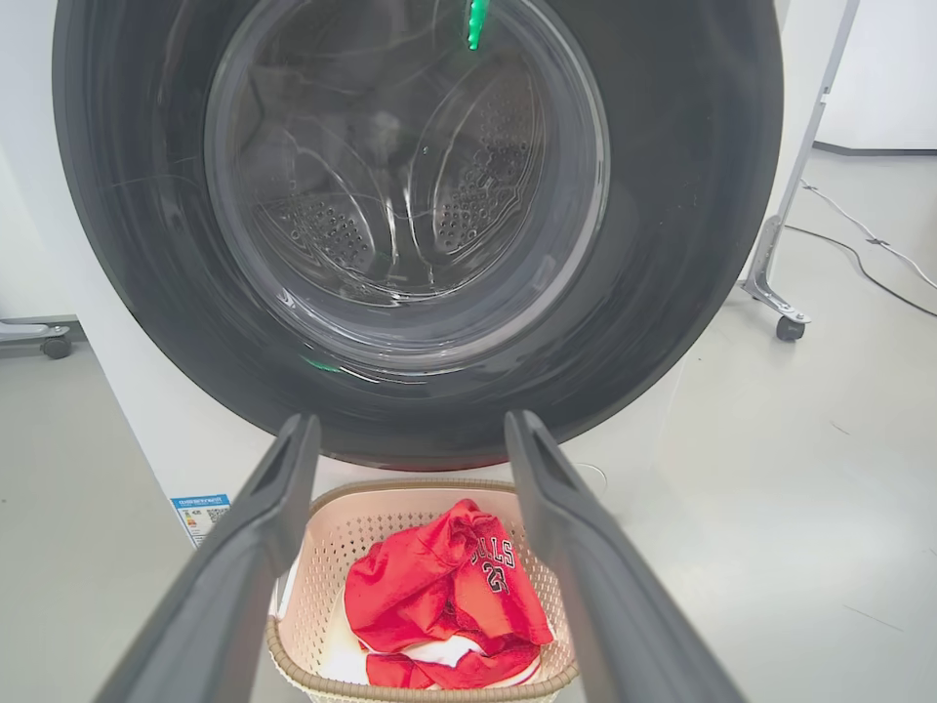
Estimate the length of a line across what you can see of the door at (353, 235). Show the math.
Physical size ≈ 45.4 cm
Edges: (86, 235), (755, 235)
Size in the image = 755 - 86 = 669 px
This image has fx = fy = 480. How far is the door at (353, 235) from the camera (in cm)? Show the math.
Depth = focal length × physical size / size in the image = 480 × 45.4 / 669 = 32.6 cm
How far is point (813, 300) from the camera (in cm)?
115.8
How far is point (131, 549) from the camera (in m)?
0.635
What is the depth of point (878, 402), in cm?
82.8
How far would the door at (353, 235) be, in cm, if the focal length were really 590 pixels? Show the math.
Depth = focal length × physical size / size in the image = 590 × 45.4 / 669 = 40.0 cm
